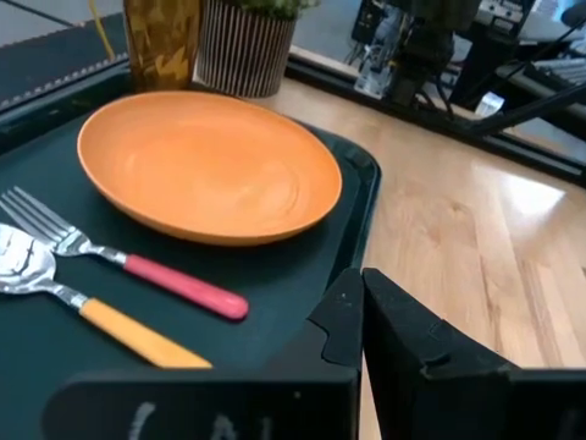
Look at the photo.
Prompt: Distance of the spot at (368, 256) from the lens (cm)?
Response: It's roughly 38.7 cm from the lens.

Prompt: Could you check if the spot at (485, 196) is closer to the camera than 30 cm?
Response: No.

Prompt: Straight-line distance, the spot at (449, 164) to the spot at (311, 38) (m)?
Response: Around 3.608 m, point to point.

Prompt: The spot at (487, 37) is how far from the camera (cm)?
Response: Around 47.4 cm.

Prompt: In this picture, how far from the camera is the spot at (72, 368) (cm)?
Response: Close to 24.1 cm.

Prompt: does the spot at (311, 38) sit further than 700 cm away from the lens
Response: No.

